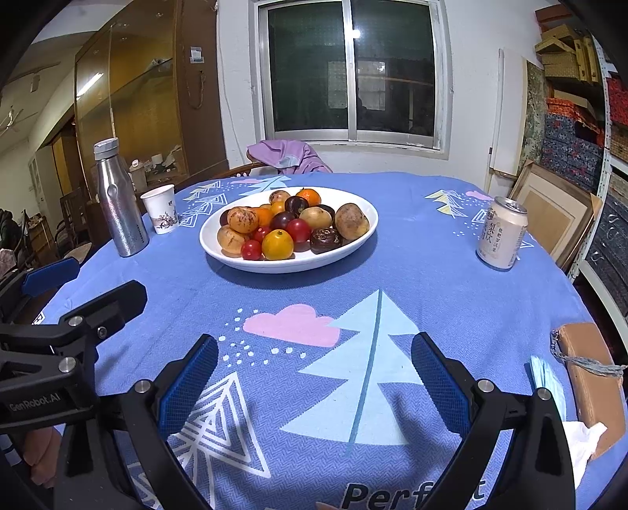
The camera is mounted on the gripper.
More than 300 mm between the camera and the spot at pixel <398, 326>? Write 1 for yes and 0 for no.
0
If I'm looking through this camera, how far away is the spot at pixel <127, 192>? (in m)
Around 0.312 m.
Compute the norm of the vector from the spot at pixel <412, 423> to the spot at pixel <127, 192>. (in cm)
approx 49.6 cm
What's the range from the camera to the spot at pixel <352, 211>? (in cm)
I'd estimate 27.7 cm.
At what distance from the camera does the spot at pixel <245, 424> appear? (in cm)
I'd say 14.4 cm.
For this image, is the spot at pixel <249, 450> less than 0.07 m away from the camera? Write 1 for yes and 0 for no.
0
